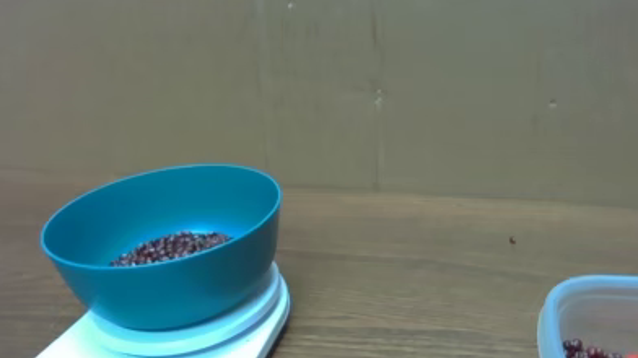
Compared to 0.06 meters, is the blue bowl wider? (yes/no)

yes

